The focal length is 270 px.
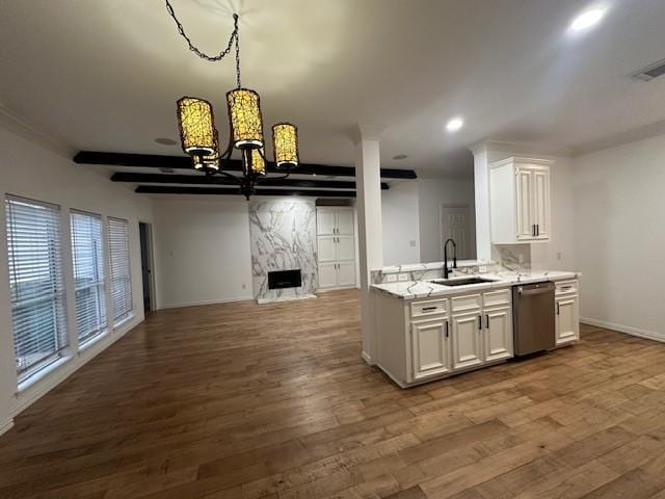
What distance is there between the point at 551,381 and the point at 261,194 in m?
5.99

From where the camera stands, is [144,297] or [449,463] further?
[144,297]

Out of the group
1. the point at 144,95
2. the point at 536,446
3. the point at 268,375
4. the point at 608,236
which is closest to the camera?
the point at 536,446

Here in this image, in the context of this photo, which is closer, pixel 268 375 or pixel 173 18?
pixel 173 18

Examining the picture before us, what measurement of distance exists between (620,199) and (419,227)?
9.94 ft

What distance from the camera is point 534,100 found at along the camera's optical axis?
255 cm

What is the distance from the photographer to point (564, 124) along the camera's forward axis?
3135 mm

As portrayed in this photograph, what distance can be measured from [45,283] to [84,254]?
84 centimetres

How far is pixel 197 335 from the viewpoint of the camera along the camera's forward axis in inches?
169

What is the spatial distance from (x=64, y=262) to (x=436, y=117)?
457 centimetres

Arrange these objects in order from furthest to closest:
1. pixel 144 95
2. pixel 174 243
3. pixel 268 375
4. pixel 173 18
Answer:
pixel 174 243, pixel 268 375, pixel 144 95, pixel 173 18

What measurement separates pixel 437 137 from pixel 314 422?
346cm

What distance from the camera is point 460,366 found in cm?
269

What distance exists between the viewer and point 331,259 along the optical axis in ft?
24.3

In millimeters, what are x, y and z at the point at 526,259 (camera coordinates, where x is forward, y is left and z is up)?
(3797, -2749, -140)

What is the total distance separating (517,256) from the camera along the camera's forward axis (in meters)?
3.74

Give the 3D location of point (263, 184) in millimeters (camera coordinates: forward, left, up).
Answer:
(4496, 1161, 1091)

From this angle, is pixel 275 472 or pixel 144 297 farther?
pixel 144 297

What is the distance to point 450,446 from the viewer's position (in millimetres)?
1818

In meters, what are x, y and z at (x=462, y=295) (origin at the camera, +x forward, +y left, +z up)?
(2.70, -1.31, -0.47)

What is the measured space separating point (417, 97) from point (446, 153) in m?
1.98

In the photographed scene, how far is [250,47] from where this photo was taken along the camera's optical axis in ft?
5.65

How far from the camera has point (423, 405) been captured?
228cm
